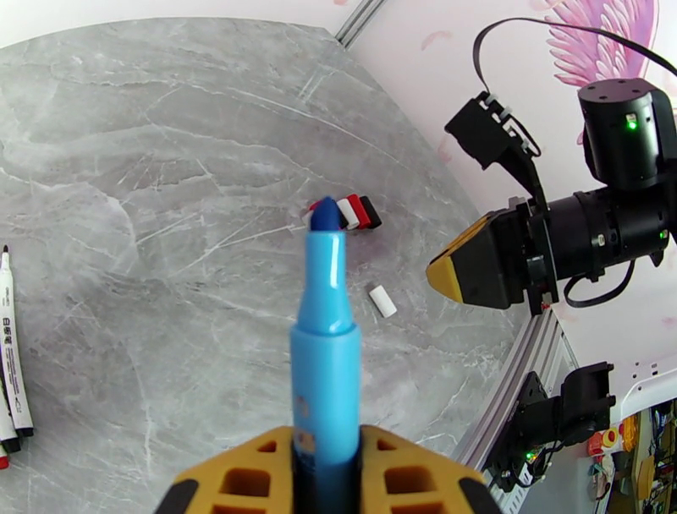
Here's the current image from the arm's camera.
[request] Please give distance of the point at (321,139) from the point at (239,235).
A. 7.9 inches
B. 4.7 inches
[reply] A. 7.9 inches
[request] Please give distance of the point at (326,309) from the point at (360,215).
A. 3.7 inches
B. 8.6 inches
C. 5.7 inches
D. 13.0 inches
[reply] D. 13.0 inches
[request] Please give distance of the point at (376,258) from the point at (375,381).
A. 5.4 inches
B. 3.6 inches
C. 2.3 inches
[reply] A. 5.4 inches
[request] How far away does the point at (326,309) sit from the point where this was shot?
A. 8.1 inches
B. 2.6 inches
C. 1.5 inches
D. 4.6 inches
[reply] B. 2.6 inches
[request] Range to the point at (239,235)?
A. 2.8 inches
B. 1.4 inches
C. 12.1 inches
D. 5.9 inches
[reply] C. 12.1 inches
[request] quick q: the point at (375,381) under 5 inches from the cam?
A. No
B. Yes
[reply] A. No
